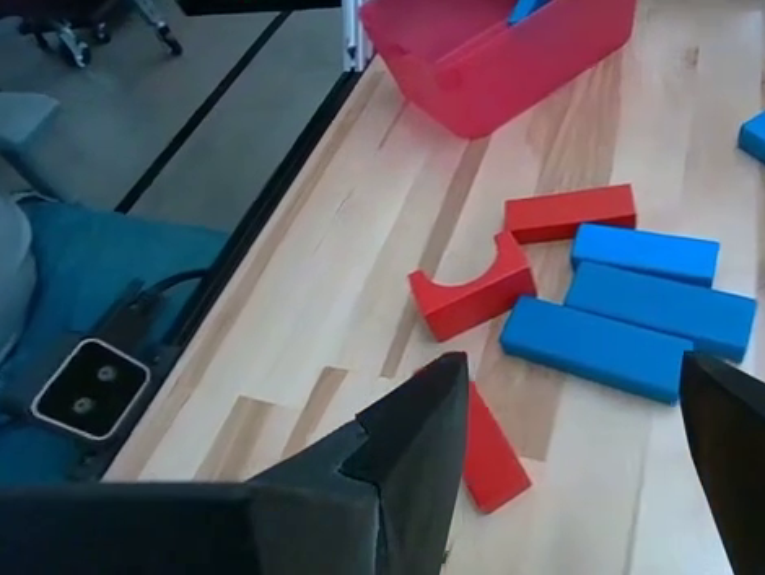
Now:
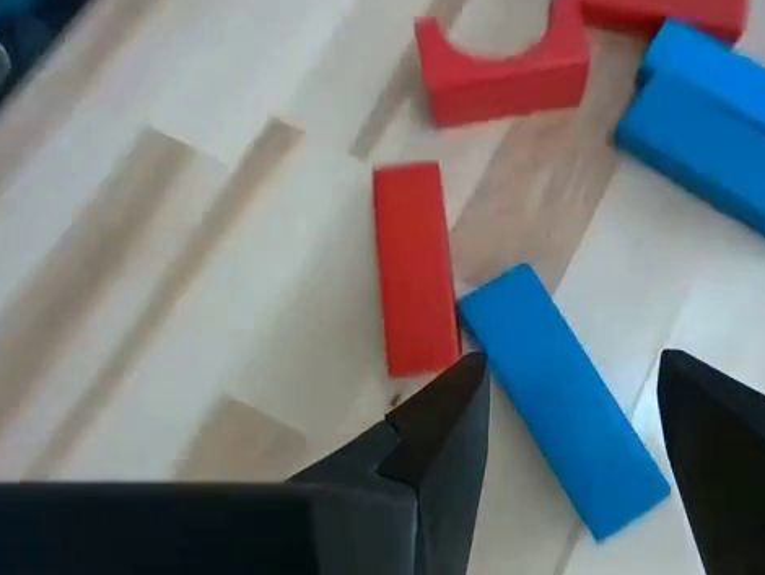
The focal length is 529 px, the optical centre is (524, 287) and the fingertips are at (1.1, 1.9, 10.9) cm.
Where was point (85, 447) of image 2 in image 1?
out of view
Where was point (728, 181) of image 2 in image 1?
[654, 319]
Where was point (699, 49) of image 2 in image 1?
[608, 236]
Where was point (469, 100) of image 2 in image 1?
[455, 315]
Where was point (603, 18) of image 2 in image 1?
[538, 235]
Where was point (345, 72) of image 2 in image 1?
[370, 322]
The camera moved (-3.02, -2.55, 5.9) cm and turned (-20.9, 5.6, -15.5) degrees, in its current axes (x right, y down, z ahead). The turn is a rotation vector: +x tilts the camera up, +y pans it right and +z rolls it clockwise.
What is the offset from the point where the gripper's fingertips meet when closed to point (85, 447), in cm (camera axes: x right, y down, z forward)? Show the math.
Same point in image 1: out of view, so can't triangulate
Depth by eye ≈ 17.8 cm
Right of the camera ≈ -15.0 cm
Down from the camera ≈ 5.5 cm
From the fingertips = (right, down, depth) − fingertips = (-15.0, 5.5, 17.8) − (1.1, 1.9, 10.9) = (-16.1, 3.6, 6.9) cm
Between the fingers? no
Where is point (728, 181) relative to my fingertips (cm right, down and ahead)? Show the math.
Same point in image 1: (654, 319)
Lens distortion: small
Without the rotation = (654, 319) rotated by (20.9, -5.6, 15.5) degrees = (617, 152)
Disparity in x = 617 − 728 = -111 px
Pixels from centre = 617 − 524 = 93 px
Depth = (focal length × move right − pixels from centre × move ahead) / disparity = (529 × (-3.02) − 93 × 5.9) / (-111) = (-1597.58 − 548.7) / (-111) = -2146.28 / (-111) = 19.3 cm
Right of the camera = (x − centre x) × depth / focal length = (728 − 524) × 19.3 / 529 = 7.4 cm
Down from the camera = (y − centre y) × depth / focal length = (181 − 287) × 19.3 / 529 = -3.9 cm
From the fingertips = (right, down, depth) − fingertips = (7.4, -3.9, 19.3) − (1.1, 1.9, 10.9) = (6.3, -5.8, 8.4) cm
Between the fingers? no
